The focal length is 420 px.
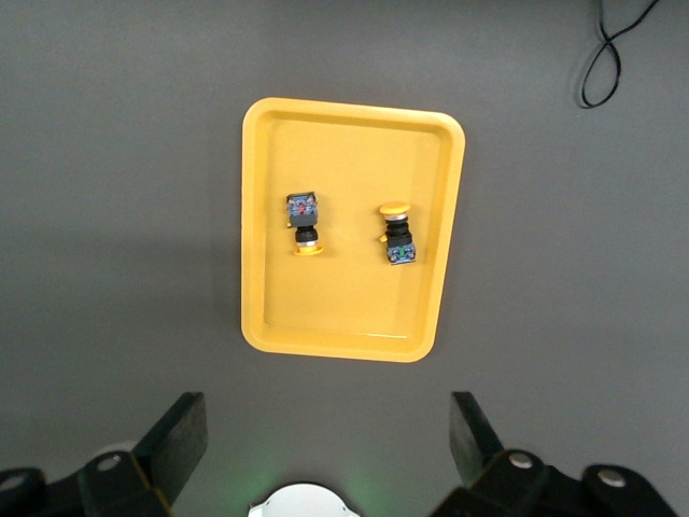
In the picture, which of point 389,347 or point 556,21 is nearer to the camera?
point 556,21

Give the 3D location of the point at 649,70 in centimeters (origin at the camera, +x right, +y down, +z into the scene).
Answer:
(36.0, -22.6, 49.3)

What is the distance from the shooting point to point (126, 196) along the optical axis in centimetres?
54.7

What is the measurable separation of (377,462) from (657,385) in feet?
1.452

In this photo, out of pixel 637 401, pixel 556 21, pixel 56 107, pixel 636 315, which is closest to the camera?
pixel 556 21

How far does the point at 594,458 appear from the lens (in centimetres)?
66.1

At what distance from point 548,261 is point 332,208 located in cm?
30.2

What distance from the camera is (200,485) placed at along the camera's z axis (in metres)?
0.687

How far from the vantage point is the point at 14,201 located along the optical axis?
552mm

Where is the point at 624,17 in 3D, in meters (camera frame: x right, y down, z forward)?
(0.320, -0.280, 0.477)

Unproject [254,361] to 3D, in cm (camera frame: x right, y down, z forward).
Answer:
(-13.8, 15.0, 61.8)

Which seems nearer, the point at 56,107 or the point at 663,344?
the point at 56,107

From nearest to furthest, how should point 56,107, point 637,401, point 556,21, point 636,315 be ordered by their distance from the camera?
point 556,21 → point 56,107 → point 636,315 → point 637,401

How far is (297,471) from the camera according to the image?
67.6 centimetres

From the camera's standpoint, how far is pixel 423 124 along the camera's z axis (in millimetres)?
496

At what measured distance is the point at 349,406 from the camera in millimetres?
639

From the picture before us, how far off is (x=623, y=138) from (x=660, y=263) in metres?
0.183

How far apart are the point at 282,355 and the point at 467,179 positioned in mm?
359

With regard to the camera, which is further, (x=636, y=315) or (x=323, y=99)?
(x=636, y=315)

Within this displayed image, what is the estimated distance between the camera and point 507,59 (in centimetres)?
49.2

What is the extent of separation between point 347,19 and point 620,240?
453mm

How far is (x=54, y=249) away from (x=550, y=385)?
0.741 meters

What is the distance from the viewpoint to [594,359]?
0.608 meters
